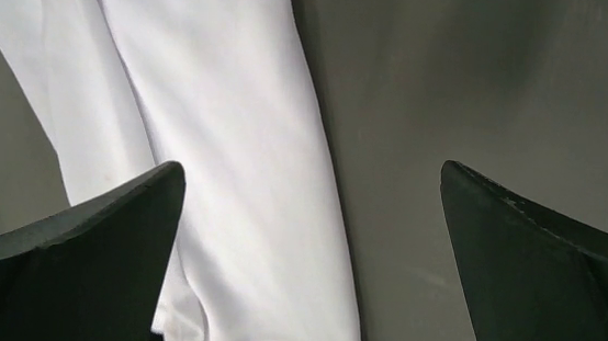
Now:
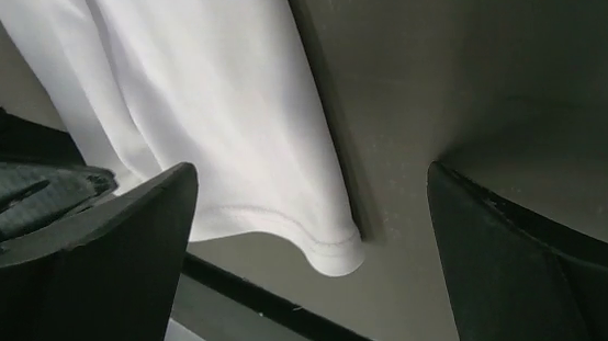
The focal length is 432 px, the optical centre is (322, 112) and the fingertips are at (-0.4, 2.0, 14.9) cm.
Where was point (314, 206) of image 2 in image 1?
[336, 340]
